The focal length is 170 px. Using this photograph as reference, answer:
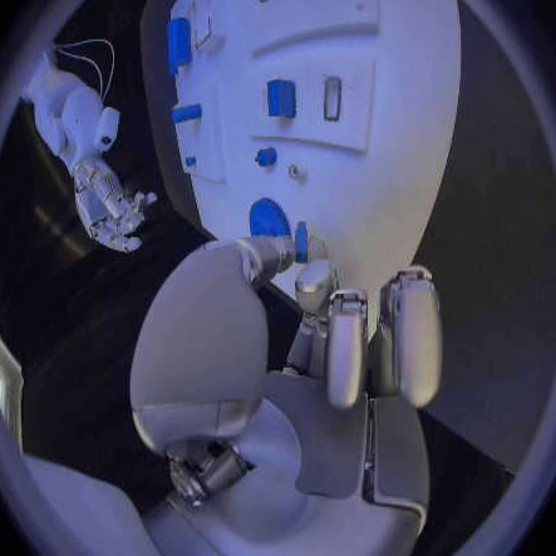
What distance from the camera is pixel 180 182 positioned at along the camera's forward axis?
38.2 centimetres

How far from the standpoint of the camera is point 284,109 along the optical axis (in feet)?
0.349

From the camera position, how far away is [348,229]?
0.143 metres

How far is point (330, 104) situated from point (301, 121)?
0.028 m

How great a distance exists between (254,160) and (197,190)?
0.663ft

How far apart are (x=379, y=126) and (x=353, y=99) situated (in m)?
0.023

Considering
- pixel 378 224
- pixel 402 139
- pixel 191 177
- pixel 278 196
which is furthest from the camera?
pixel 191 177

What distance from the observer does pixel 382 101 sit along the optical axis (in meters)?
0.074

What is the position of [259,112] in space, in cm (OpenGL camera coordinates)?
(-1.8, 13.0, -13.5)

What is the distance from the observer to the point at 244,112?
148 mm

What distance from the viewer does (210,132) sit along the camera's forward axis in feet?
0.630

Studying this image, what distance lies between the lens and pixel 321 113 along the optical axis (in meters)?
0.102

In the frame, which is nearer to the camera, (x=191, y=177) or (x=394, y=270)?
(x=394, y=270)

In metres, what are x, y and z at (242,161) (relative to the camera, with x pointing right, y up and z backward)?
(-0.044, 0.117, -0.190)

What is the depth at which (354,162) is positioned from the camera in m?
0.109

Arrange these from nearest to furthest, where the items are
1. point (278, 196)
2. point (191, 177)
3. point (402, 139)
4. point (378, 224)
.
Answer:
1. point (402, 139)
2. point (378, 224)
3. point (278, 196)
4. point (191, 177)

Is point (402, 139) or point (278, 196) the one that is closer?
point (402, 139)

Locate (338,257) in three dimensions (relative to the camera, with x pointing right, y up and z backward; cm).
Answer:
(6.1, 1.6, -16.6)

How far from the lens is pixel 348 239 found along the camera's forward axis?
14.8 cm

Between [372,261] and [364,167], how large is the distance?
2.67 inches

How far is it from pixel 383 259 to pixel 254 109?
169 millimetres

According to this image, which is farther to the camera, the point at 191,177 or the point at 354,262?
the point at 191,177

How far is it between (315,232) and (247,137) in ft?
0.380
